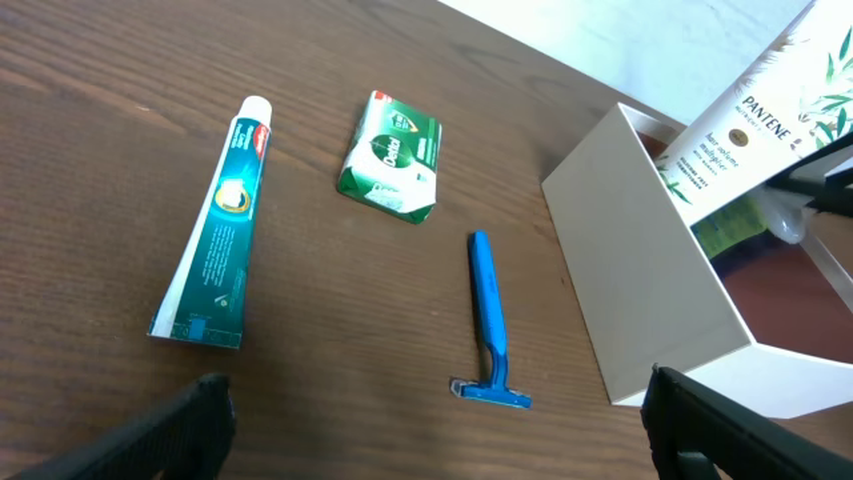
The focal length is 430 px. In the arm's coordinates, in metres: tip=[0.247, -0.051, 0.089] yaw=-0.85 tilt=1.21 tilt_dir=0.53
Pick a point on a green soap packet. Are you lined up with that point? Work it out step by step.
Green soap packet: at (389, 178)
Going straight down, the gripper lands: below the picture
Error right in the picture ≈ 0.014 m
Error up in the picture ≈ 0.157 m
Picture right, in the arm's axes = (cos(yaw), sin(yaw)) = (cos(-0.85), sin(-0.85)) = (0.660, -0.751)
Picture up, in the arm's axes = (-sin(yaw), cos(yaw)) = (0.751, 0.660)
Move = error right × picture right + error up × picture up = 0.014 × (0.660, -0.751) + 0.157 × (0.751, 0.660) = (0.127, 0.093) m
New position = tip + move = (0.247, -0.051) + (0.127, 0.093) = (0.374, 0.042) m
Length of the move = √(0.127² + 0.093²) = 0.157 m
Lined up (within 0.02 m)? 0.157 ≥ 0.02, so no
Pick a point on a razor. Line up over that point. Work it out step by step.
Razor: at (489, 391)
Going straight down, the gripper lands: below the picture
Error right in the picture ≈ 0.083 m
Error up in the picture ≈ 0.048 m
Picture right, in the arm's axes = (cos(yaw), sin(yaw)) = (cos(-0.85), sin(-0.85)) = (0.660, -0.751)
Picture up, in the arm's axes = (-sin(yaw), cos(yaw)) = (0.751, 0.660)
Move = error right × picture right + error up × picture up = 0.083 × (0.660, -0.751) + 0.048 × (0.751, 0.660) = (0.091, -0.031) m
New position = tip + move = (0.247, -0.051) + (0.091, -0.031) = (0.338, -0.082) m
Length of the move = √(0.091² + (-0.031)²) = 0.096 m
Lined up before moving (within 0.02 m)? 0.096 ≥ 0.02, so no
